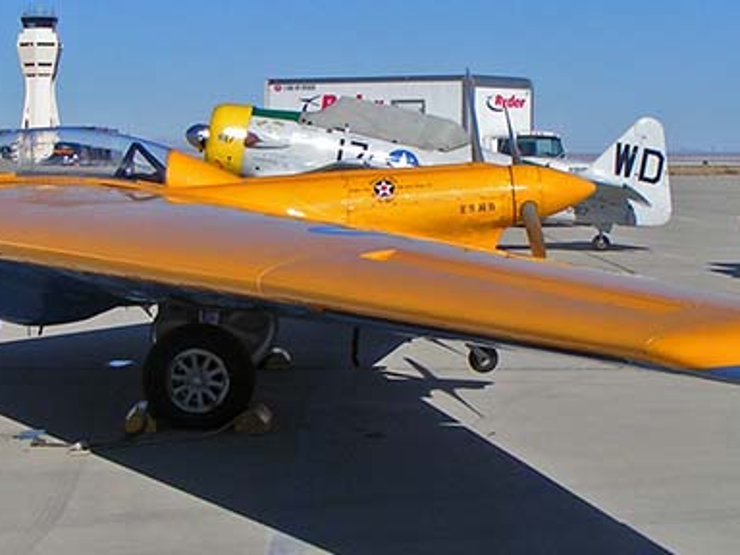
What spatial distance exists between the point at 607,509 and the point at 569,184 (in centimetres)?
419

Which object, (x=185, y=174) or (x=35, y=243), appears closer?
(x=35, y=243)

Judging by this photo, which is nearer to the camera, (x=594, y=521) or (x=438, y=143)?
(x=594, y=521)

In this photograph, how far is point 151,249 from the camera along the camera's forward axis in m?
6.53

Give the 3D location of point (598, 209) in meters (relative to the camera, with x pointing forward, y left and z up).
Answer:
(21.20, -3.93, 1.18)

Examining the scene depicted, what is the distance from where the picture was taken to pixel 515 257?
6.42 m

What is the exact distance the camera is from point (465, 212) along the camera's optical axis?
375 inches

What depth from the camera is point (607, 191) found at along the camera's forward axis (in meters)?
20.8

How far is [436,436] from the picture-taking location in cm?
774

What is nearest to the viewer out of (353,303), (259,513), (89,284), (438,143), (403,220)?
(353,303)

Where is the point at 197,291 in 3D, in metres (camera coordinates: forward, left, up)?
(6.24, 0.85, -0.07)

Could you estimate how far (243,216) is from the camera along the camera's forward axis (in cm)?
788

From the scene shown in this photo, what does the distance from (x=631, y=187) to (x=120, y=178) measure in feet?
42.4

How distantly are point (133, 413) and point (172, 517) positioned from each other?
1.82m

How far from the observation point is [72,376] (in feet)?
32.3

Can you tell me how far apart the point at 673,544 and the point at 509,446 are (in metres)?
2.02

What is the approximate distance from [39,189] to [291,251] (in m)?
3.66

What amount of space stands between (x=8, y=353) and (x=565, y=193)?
198 inches

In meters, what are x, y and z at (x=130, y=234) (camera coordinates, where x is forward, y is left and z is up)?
(7.00, 1.33, 0.24)

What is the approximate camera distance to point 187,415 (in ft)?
25.4

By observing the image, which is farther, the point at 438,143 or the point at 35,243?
the point at 438,143

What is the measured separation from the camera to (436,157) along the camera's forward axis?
15954mm

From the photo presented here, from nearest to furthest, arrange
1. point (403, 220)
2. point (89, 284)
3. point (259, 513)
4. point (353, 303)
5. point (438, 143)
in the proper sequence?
point (353, 303), point (259, 513), point (89, 284), point (403, 220), point (438, 143)
